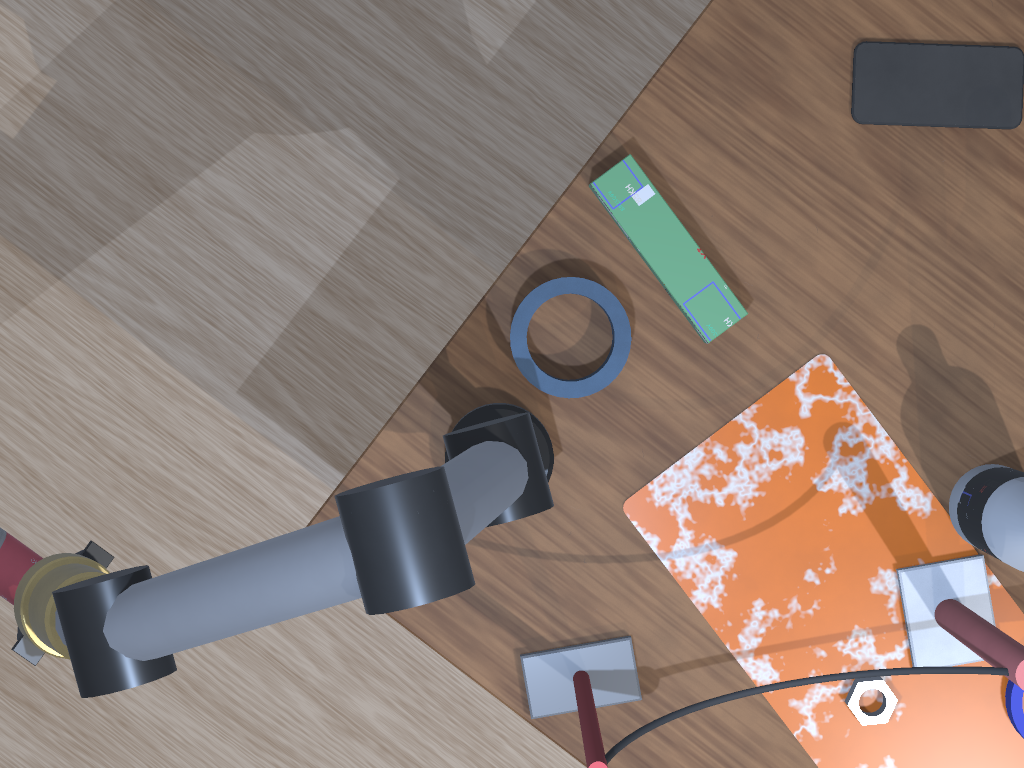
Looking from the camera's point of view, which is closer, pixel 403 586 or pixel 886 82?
pixel 403 586

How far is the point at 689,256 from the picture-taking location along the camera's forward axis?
2.100m

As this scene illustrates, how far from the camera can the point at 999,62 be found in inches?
83.66

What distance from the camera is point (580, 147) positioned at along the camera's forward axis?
303.9cm

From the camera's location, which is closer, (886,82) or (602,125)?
(886,82)

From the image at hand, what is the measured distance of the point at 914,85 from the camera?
2.126m

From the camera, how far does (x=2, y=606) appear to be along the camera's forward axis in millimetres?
3060

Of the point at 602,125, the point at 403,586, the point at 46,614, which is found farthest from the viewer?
the point at 602,125

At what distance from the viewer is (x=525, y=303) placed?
2093mm

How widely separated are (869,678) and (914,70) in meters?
0.536

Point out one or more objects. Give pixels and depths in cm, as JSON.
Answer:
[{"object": "nut", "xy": [882, 711], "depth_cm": 213.4}]

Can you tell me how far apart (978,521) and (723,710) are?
0.991 ft

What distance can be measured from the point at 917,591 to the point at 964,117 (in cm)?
41.8

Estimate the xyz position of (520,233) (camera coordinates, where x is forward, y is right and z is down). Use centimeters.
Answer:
(304.3, 1.1, -18.9)

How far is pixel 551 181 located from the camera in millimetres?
3041

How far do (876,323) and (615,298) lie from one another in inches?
9.38

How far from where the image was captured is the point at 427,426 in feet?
7.036

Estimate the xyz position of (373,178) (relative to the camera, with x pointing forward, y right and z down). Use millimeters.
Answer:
(3041, -173, -257)
